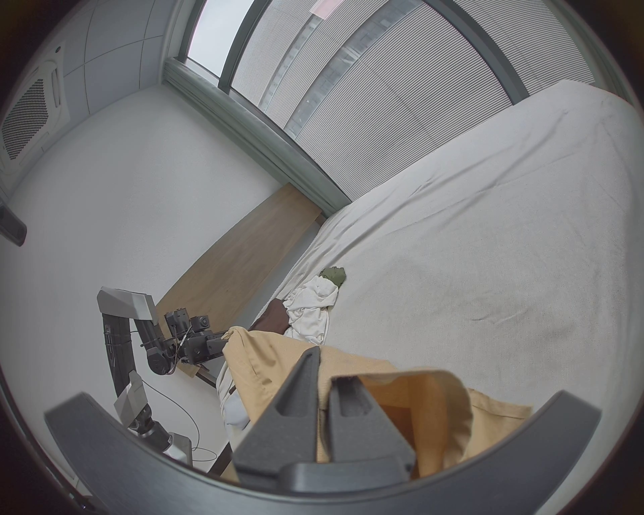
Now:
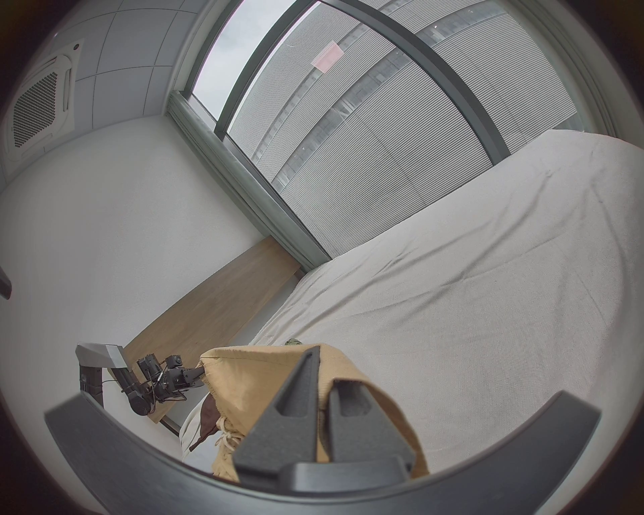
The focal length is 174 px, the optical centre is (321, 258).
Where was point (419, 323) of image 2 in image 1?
[461, 223]
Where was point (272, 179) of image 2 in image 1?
[283, 127]
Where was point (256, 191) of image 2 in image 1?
[270, 139]
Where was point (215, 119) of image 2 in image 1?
[217, 75]
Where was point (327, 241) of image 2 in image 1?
[347, 186]
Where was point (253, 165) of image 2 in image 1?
[264, 114]
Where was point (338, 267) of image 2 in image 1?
[363, 204]
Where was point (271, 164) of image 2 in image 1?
[283, 110]
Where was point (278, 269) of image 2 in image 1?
[300, 215]
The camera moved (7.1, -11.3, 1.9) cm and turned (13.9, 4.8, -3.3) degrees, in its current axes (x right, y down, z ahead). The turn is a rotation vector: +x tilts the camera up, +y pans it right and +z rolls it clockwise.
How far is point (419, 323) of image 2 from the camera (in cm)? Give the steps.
Same point in image 1: (461, 223)
Lens distortion: too large to triangulate
Depth ~ 31.5 cm
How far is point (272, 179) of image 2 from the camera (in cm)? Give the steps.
Same point in image 1: (283, 127)
Lens distortion: too large to triangulate
Depth ~ 137.6 cm
